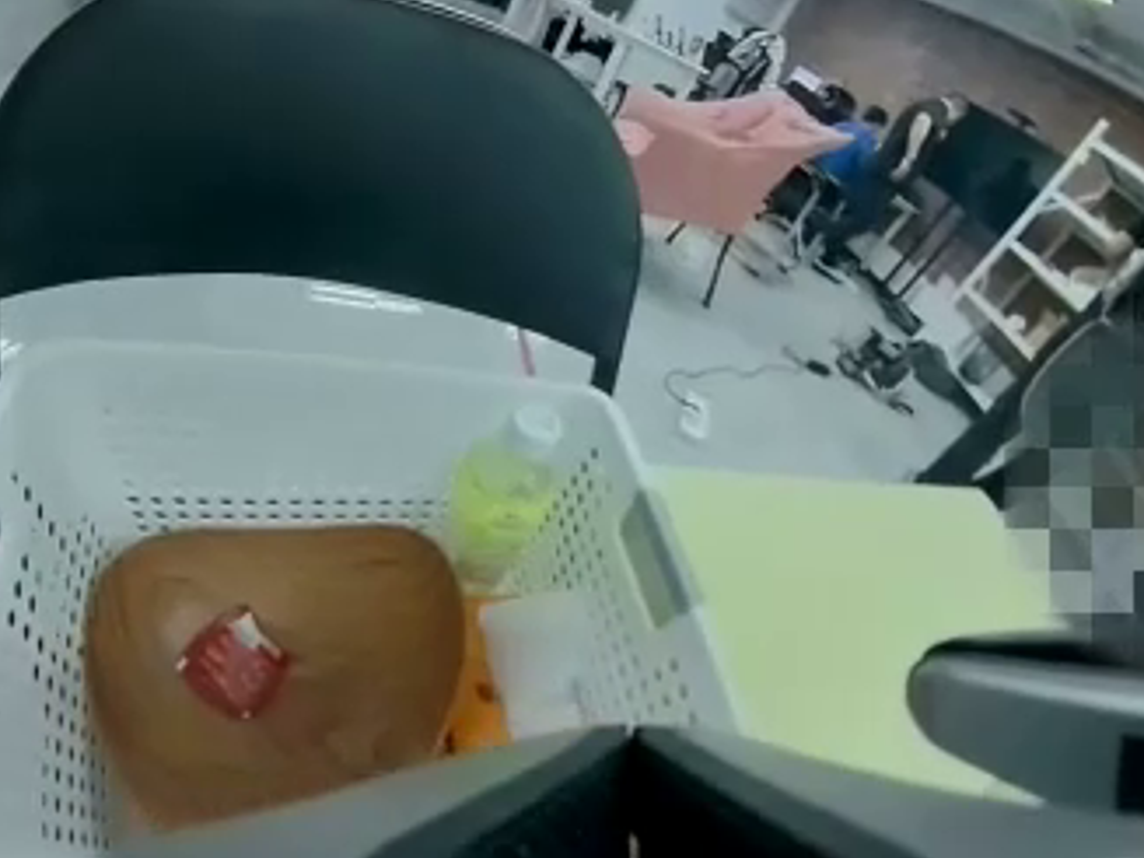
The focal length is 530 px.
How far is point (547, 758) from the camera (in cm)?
8.8
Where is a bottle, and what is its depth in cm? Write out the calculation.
Pixel: (509, 474)
Endpoints: (451, 479), (547, 511)
Apparent span = √((547 - 451)² + (511 - 479)²) = 101 px
Actual span ≈ 6.1 cm
Distance = focal length · actual span / apparent span = 530 · 6.1 / 101 = 32.0 cm
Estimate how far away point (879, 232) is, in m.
4.094
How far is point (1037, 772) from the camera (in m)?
0.098
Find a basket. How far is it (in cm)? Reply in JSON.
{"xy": [173, 411], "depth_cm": 24.0}
